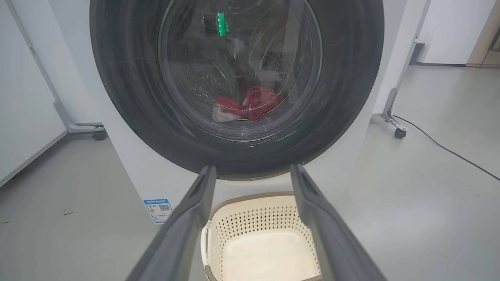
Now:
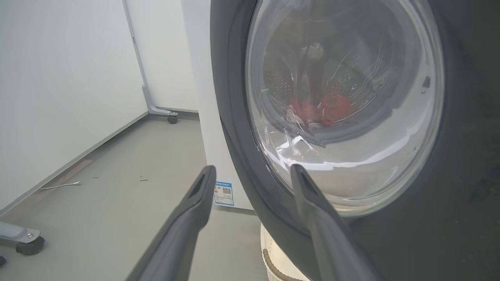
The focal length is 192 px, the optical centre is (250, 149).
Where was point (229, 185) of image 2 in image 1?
[166, 200]
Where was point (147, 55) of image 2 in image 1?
[53, 65]
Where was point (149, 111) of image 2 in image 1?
[68, 130]
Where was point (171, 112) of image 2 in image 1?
[95, 128]
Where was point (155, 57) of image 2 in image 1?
[63, 67]
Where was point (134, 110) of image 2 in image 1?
[49, 132]
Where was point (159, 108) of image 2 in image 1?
[80, 125]
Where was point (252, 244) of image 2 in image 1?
[203, 257]
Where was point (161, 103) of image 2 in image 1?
[80, 119]
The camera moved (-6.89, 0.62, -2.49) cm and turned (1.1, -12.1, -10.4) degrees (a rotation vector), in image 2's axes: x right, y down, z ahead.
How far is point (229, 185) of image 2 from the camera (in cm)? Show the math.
Same point in image 1: (166, 200)
Lens distortion: small
Without the rotation = (166, 200) rotated by (-1.1, 12.1, 10.4) degrees = (203, 189)
Parallax in x = 203 - 229 = -26 px
Pixels from centre = 203 - 250 = -47 px
Depth = (focal length × move right - pixels from centre × move ahead) / parallax = (192 × (-6.89) - (-47) × (-2.49)) / (-26) = (-1322.88 - 117.03) / (-26) = -1439.91 / (-26) = 55.4 cm
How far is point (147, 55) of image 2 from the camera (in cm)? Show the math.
Same point in image 1: (53, 65)
Lens distortion: too large to triangulate
Depth ≈ 100.2 cm
